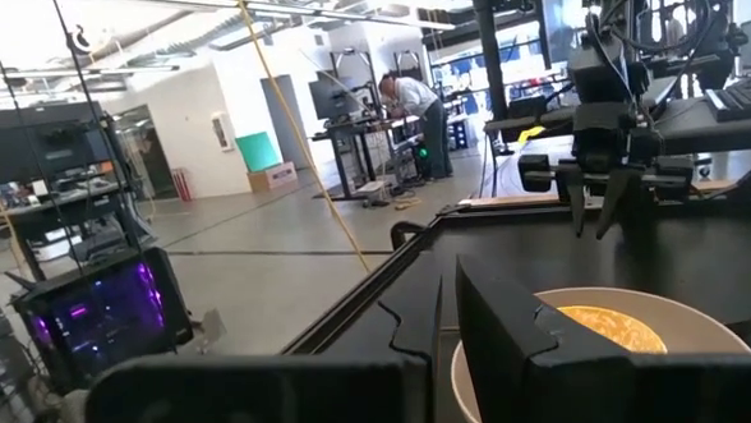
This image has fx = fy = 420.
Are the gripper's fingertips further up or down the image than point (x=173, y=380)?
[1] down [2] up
2
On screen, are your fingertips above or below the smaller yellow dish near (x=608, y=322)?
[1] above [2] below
1
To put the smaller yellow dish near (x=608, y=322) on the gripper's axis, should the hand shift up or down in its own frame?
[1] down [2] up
1
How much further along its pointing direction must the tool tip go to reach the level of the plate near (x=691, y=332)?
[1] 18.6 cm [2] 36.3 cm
1
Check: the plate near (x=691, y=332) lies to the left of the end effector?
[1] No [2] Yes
1
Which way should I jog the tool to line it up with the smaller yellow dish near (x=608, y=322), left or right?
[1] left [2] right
2
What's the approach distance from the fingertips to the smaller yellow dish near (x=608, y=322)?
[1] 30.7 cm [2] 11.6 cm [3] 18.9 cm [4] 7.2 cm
3
